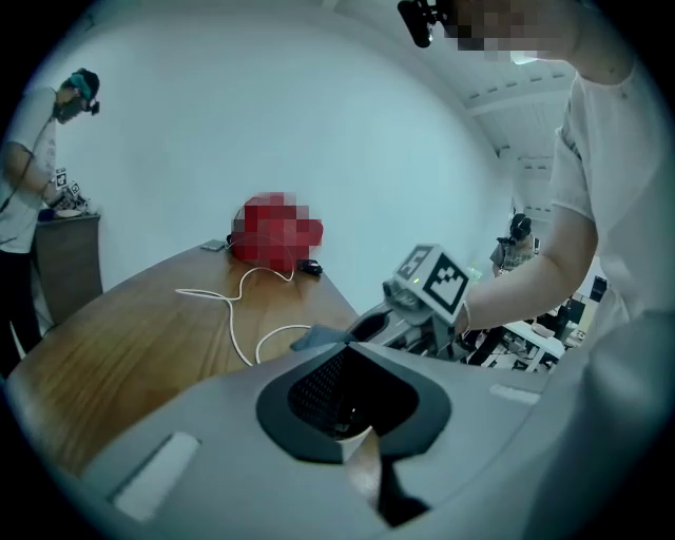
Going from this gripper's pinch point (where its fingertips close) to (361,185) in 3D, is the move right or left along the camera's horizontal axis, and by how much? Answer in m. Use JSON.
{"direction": "right", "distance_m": 0.113}

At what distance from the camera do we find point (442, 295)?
0.147 m

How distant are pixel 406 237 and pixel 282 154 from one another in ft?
3.196

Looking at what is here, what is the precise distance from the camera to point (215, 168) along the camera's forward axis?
602mm

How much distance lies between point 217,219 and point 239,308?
661mm

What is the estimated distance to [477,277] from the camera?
980mm

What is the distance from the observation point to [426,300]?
14.4 cm

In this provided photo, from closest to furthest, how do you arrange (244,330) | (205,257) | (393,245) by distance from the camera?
1. (244,330)
2. (205,257)
3. (393,245)

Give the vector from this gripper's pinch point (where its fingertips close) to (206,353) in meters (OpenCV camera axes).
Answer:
(-0.199, 0.068, 0.060)

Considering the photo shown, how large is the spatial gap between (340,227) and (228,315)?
0.773m

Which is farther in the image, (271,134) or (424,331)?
(271,134)

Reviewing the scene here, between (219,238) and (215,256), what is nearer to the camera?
(215,256)

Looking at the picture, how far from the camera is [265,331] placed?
0.872 ft

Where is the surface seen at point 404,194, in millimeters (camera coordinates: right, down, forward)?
(443, -520, 1018)

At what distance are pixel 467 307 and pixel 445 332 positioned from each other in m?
0.049

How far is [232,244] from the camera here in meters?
0.600

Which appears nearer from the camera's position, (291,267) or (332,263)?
(291,267)

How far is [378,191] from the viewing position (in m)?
0.944

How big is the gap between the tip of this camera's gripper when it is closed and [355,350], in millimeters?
12

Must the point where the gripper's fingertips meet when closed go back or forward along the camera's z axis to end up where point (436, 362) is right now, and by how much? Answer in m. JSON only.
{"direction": "back", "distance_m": 0.040}

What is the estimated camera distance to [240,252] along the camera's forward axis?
0.564 m

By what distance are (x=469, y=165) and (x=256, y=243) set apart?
1989mm

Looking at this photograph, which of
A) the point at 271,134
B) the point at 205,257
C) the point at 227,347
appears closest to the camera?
the point at 227,347

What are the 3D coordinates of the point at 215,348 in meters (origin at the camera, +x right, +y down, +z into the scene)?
(-0.186, 0.119, 0.185)

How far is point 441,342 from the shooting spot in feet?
0.486

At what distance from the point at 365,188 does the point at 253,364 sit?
993 mm

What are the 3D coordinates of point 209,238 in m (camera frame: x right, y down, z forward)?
(-0.692, -0.156, 0.691)
